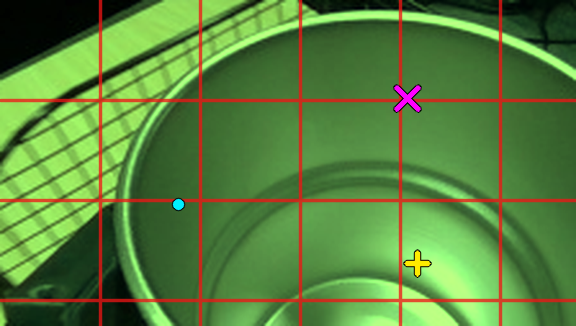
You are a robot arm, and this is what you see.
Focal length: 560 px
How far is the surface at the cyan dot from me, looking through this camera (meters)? 0.090
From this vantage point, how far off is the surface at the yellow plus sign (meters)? 0.127
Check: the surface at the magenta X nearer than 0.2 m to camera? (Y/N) Y
